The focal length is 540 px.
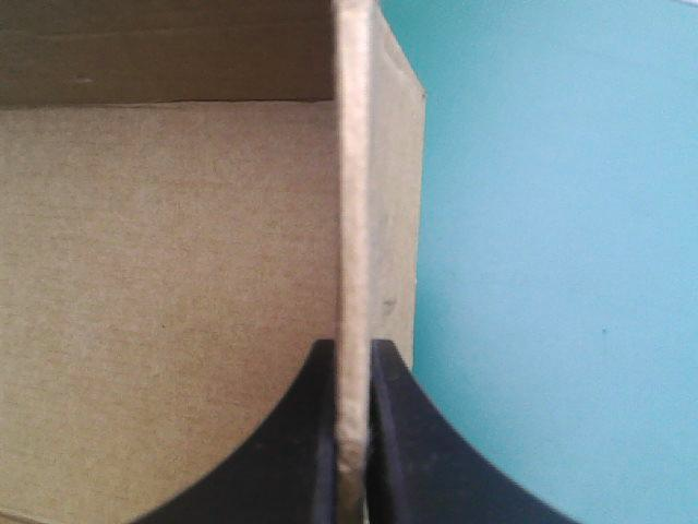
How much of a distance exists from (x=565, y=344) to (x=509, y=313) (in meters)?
0.033

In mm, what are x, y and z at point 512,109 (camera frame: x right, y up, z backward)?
(104, 80, -342)

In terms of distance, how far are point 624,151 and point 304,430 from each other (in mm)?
306

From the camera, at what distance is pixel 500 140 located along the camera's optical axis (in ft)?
1.113

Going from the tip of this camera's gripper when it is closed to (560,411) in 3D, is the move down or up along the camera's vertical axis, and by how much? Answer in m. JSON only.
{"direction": "down", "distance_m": 0.062}

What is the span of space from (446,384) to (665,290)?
0.131 meters

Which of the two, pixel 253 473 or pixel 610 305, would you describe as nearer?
pixel 253 473

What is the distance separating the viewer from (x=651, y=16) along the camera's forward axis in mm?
335

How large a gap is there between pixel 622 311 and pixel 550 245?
0.171 ft

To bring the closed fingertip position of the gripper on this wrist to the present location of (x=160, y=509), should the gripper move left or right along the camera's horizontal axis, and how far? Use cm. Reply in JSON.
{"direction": "left", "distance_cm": 2.2}

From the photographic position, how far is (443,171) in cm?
34.2

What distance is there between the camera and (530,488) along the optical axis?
287mm

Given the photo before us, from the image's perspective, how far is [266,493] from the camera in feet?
0.211

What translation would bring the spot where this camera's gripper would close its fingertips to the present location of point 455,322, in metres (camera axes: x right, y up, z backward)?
(0.062, -0.018, -0.194)

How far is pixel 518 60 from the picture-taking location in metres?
0.348

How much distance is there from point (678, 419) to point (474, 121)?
0.661 ft

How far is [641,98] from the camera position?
1.074 ft

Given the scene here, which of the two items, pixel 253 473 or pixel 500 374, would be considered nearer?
pixel 253 473

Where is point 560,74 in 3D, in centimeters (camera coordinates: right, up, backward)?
(13.3, 10.2, -34.1)

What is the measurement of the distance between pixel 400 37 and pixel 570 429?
0.267 m

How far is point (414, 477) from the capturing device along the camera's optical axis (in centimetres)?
7.0

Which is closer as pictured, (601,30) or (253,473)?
(253,473)

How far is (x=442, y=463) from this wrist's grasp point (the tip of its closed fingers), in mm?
50

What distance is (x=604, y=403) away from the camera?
0.291 metres

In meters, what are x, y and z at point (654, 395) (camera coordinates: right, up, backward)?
(0.162, -0.084, -0.287)
